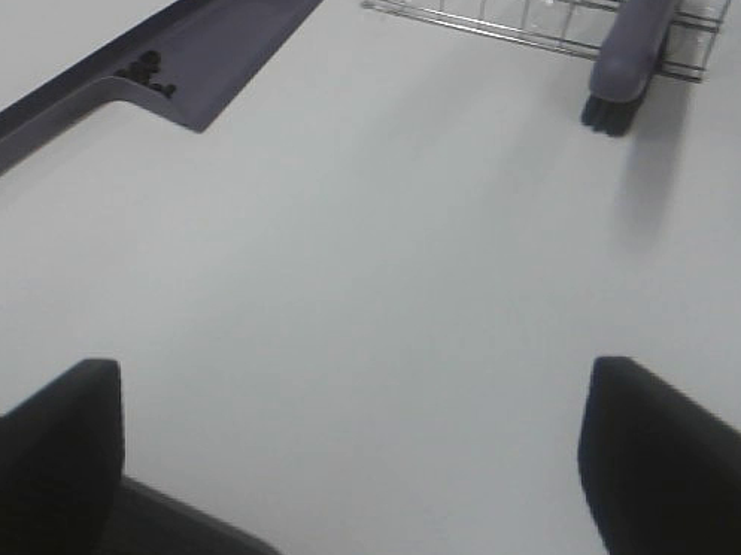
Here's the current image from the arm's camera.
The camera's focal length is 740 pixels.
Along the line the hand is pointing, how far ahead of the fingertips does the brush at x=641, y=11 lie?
About 37.6 cm, forward only.

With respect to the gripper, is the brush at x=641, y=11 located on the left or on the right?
Right for the brush at x=641, y=11.

